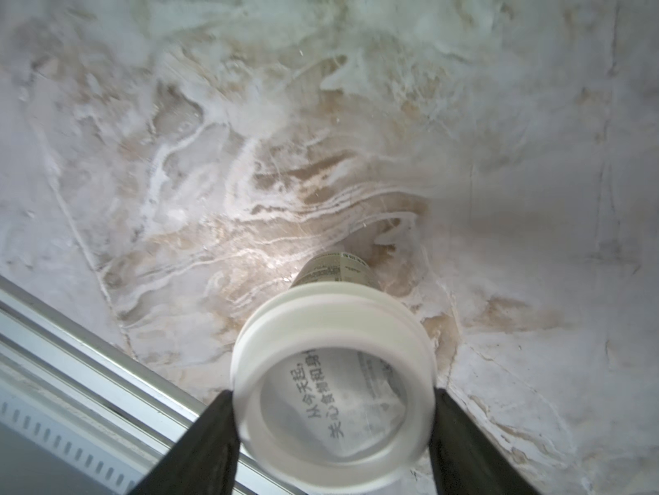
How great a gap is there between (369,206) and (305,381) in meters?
0.11

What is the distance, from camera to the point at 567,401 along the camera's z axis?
0.625 feet

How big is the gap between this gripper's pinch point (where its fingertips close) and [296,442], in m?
0.02

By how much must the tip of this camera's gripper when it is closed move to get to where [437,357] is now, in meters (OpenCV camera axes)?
(0.074, 0.023, 0.099)

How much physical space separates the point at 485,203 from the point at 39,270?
0.33m

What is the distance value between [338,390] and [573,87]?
188 millimetres

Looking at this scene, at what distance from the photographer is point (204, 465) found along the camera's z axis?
0.07m

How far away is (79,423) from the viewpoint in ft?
0.82

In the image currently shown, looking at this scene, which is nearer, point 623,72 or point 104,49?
point 623,72

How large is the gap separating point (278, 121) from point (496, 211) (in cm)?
14.3

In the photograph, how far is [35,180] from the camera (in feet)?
0.67

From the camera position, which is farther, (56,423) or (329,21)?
(56,423)

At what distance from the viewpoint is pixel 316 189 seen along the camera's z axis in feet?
0.58

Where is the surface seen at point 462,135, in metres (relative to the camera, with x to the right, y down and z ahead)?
(0.078, -0.061, 0.160)

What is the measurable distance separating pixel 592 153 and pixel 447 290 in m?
0.11

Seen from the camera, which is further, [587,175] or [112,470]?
[112,470]

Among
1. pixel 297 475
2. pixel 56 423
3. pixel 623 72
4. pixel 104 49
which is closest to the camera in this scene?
pixel 297 475

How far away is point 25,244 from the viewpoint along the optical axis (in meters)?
0.22

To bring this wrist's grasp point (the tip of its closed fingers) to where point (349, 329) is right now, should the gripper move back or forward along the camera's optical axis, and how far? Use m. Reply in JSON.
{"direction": "back", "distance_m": 0.017}

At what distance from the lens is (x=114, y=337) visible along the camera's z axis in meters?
0.23

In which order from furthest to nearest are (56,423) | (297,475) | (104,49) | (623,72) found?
(56,423)
(104,49)
(623,72)
(297,475)

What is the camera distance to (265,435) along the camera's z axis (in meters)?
0.09

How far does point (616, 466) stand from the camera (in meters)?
0.20

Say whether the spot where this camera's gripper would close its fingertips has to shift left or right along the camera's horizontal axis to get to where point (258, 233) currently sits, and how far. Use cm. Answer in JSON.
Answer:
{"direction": "left", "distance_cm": 5.1}

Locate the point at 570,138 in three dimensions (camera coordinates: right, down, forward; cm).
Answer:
(13.6, -5.7, 15.3)

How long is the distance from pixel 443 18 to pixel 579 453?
28.7cm

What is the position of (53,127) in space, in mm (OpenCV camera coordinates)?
(-187, -76, 191)
